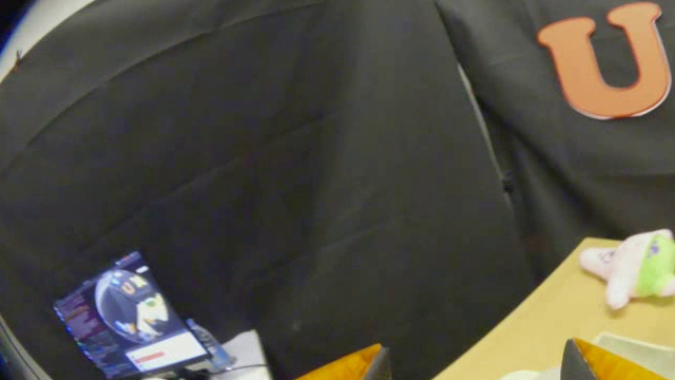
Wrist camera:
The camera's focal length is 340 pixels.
The z-distance from the camera to pixel <565, 26> is 581 mm.
The camera depth at pixel <274, 151> is 833 mm.
The depth of pixel <502, 110> is 825 mm.
From where the picture was taken, pixel <418, 291> is about 879 mm away.
The depth of pixel <462, 115> is 840 mm.
By my estimate, pixel <551, 328> is 508 mm from the camera.
The straight-line distance between pixel <301, 329> and pixel <462, 115> is 806 mm.
